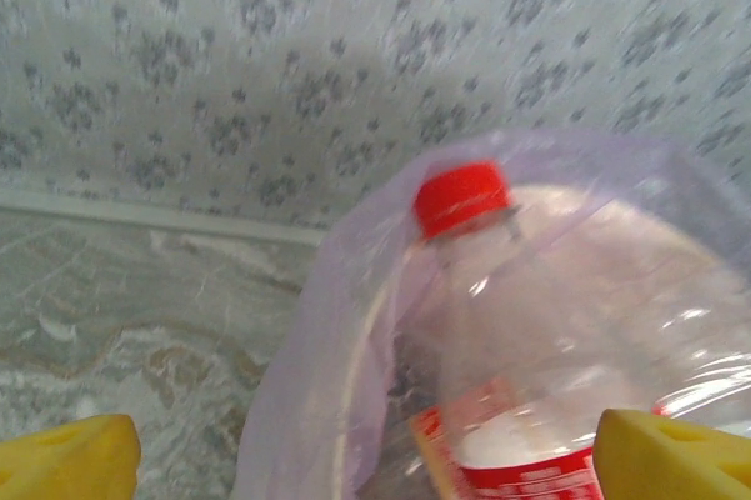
the red cap lateral offset from jaws (m): right 0.032
